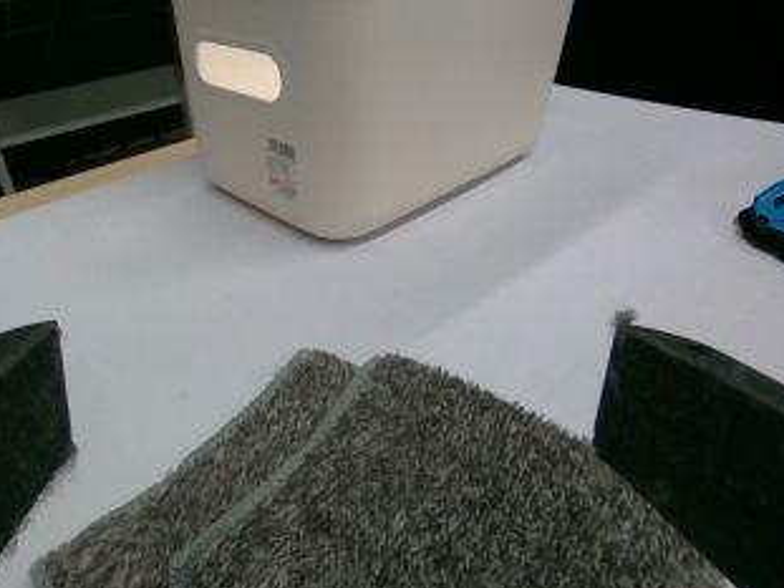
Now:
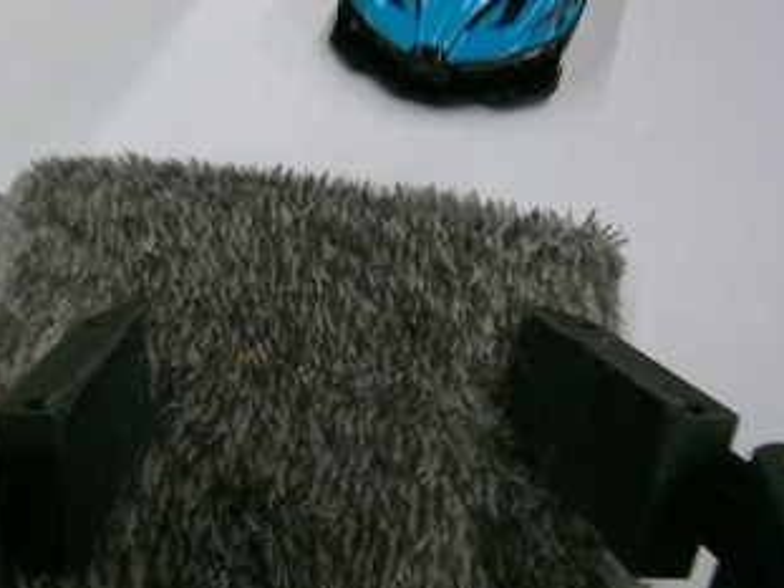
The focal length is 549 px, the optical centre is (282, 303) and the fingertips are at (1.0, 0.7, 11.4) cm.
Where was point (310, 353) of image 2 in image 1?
[504, 506]
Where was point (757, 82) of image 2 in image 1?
out of view
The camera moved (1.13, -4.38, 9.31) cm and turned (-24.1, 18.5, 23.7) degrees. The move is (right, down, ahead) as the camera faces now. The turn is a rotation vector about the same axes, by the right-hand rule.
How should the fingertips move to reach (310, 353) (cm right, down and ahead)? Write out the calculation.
Same point in image 1: (504, 506)
Lens distortion: small
Without the rotation = (504, 506) rotated by (24.1, -18.5, -23.7) degrees = (324, 205)
Shift in y = 205 - 353 = -148 px
Pixels from centre = 205 - 303 = -98 px
Depth = (focal length × move down - pixels from centre × move ahead) / shift = (549 × (-4.38) - (-98) × 9.31) / (-148) = (-2404.62 - (-912.38)) / (-148) = -1492.24 / (-148) = 10.1 cm
Right of the camera = (x - centre x) × depth / focal length = (310 - 282) × 10.1 / 549 = 0.5 cm
Down from the camera = (y - centre y) × depth / focal length = (353 - 303) × 10.1 / 549 = 0.9 cm
Offset = (right, down, depth) - fingertips = (0.5, 0.9, 10.1) - (1.0, 0.7, 11.4) = (-0.5, 0.2, -1.3) cm
Between the fingers? yes
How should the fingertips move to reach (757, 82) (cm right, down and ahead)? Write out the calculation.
Same point in image 1: out of view, so can't triangulate
Estimated depth ≈ 15.3 cm
Right of the camera ≈ 13.4 cm
Down from the camera ≈ -6.2 cm
Offset = (right, down, depth) - fingertips = (13.4, -6.2, 15.3) - (1.0, 0.7, 11.4) = (12.4, -6.9, 3.9) cm
Between the fingers? no
